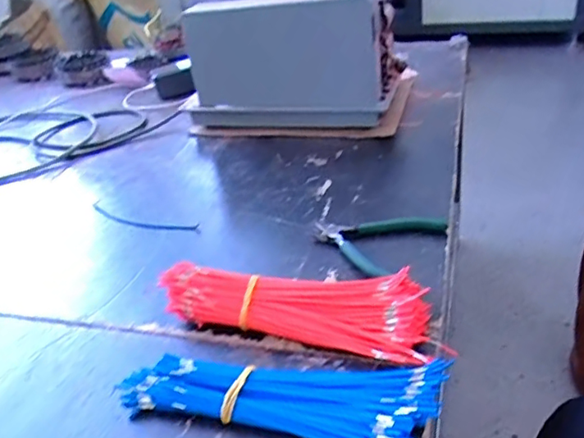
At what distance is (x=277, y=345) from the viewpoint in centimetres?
51.2

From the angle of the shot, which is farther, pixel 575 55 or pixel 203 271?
pixel 575 55

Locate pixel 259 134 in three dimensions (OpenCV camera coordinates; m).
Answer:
(-0.053, -0.140, 0.928)

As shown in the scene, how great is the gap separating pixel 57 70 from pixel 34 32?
0.44 meters

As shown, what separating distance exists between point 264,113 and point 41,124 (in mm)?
450

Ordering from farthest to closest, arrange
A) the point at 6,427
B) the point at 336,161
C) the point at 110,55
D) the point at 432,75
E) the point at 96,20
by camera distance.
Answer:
the point at 96,20 → the point at 110,55 → the point at 432,75 → the point at 336,161 → the point at 6,427

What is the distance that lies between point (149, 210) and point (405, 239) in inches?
13.92

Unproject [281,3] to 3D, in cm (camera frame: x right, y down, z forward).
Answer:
(-1.5, -31.2, 81.3)

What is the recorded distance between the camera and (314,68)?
0.85 m

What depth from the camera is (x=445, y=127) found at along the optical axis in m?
0.88

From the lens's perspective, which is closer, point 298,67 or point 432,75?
point 298,67

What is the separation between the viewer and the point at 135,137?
949 millimetres

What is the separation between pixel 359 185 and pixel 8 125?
2.376ft

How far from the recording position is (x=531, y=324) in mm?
1212

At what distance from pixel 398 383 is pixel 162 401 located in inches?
7.51

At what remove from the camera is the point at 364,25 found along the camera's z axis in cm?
77.9

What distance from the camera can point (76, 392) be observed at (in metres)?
0.49

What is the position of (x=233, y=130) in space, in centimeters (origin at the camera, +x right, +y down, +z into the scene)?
(-9.8, -14.9, 94.4)

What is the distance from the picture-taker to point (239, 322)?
517mm

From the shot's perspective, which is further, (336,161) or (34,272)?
(336,161)

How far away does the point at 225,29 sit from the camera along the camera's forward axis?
84.9cm

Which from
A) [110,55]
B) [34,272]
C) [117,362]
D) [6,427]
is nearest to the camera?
[6,427]

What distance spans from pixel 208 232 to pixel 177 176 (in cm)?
16.7
